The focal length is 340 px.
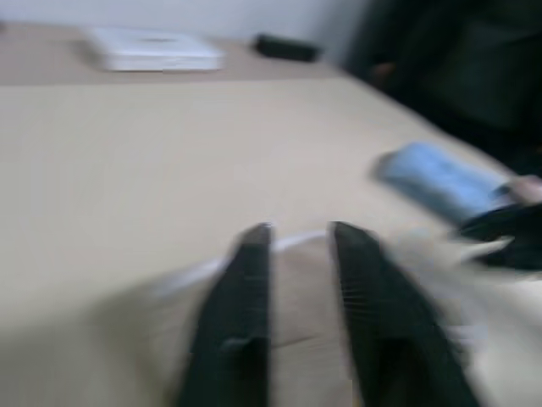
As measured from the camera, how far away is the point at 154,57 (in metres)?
0.462

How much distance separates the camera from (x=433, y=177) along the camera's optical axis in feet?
1.343

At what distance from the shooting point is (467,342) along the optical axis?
261 mm

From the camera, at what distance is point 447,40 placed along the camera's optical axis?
79.8 cm

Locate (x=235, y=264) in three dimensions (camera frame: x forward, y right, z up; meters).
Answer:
(0.077, -0.008, -0.014)

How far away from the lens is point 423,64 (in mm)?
813

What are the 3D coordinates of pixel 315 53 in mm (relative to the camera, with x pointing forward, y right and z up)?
(786, 104, 358)

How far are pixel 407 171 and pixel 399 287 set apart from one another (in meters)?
0.380

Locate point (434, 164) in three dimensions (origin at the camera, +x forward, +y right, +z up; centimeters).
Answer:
(44.4, 21.8, 5.5)

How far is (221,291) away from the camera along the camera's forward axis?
7.0 cm

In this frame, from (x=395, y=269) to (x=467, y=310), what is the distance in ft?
0.894

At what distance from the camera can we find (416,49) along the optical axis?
31.73 inches

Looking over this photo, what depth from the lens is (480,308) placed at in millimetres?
298

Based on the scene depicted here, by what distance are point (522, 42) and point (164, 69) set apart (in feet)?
2.667

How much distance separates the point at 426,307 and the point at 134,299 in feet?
0.580

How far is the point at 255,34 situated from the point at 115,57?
427 mm

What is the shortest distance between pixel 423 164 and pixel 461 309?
200 millimetres

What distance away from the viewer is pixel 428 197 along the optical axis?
41.0cm
